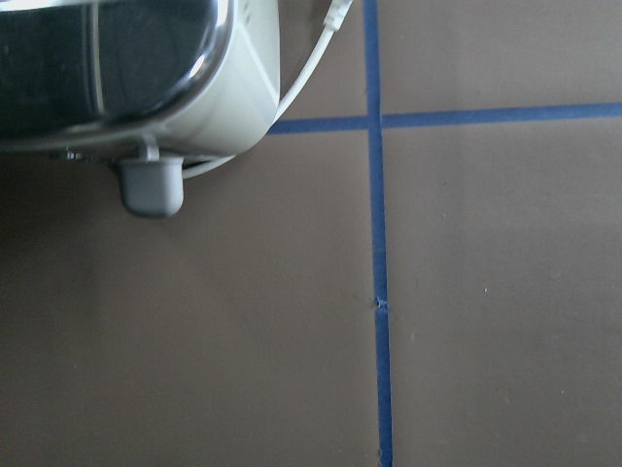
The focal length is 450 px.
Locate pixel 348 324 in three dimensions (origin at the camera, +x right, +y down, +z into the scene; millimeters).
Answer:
(28, 66, 340)

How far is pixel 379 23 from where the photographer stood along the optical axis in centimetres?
31.6

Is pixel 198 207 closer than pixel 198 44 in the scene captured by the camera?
No

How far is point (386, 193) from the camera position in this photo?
0.329 meters

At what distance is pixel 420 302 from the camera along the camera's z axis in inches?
13.26

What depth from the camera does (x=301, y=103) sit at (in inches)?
12.74

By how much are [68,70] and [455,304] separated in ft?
0.936

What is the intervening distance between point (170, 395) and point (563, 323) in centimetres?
30.2

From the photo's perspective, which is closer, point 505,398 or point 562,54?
point 562,54

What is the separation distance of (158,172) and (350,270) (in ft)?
0.582

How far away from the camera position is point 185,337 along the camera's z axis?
0.346 m

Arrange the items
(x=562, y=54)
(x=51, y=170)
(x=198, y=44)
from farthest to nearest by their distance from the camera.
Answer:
(x=51, y=170) → (x=562, y=54) → (x=198, y=44)

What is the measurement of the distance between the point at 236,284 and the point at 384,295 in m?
0.111

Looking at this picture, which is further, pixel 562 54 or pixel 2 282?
pixel 2 282

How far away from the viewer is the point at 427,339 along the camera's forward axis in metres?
0.340

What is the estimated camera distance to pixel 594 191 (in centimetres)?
32.4

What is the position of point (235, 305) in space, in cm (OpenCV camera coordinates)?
(-5.7, 5.3, 34.2)

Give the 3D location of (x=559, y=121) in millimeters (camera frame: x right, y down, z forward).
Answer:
(175, -81, 319)

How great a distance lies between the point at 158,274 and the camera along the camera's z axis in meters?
0.341

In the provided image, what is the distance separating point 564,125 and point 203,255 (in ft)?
0.907

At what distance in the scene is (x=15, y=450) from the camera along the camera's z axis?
1.181ft

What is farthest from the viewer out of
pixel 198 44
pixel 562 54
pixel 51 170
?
pixel 51 170

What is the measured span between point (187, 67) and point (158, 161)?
0.185 ft
